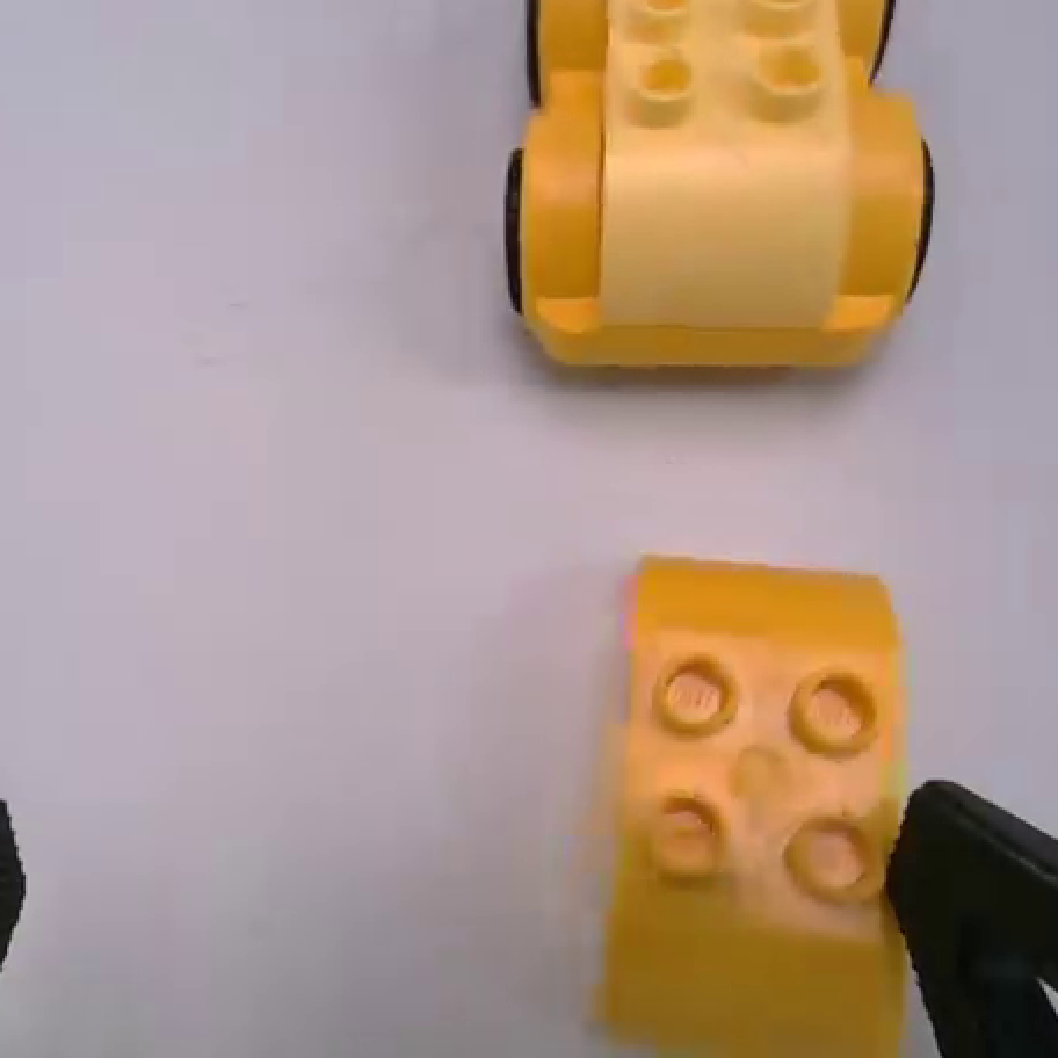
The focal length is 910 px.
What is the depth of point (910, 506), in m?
0.136
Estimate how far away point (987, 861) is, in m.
0.078
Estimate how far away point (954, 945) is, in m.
0.084
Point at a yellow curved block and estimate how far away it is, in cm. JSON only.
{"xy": [720, 193], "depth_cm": 11.8}
